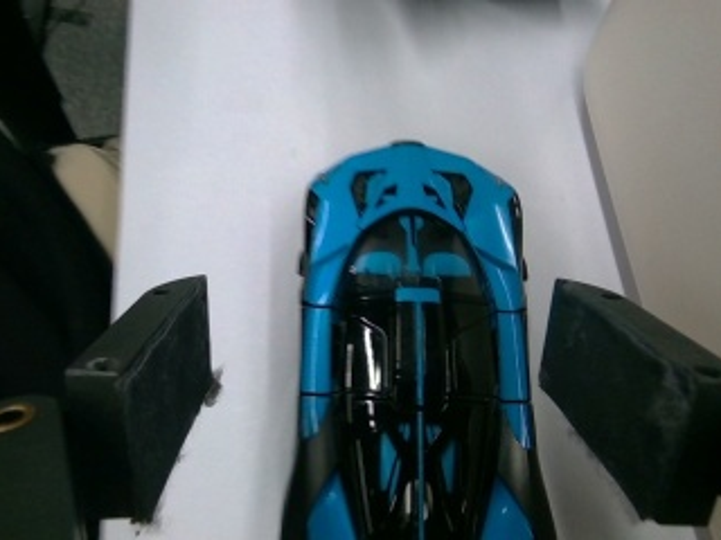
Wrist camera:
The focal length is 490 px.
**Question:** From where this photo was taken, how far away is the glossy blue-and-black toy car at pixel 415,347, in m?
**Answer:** 0.129 m.

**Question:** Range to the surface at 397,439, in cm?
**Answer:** 12.2 cm.

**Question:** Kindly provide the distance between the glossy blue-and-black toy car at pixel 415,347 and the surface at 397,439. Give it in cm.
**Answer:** 2.3 cm.

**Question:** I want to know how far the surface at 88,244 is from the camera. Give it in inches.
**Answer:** 10.1 in.

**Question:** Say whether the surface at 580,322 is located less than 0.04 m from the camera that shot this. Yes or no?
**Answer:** No.

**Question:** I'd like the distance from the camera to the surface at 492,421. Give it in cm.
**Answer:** 12.7 cm.

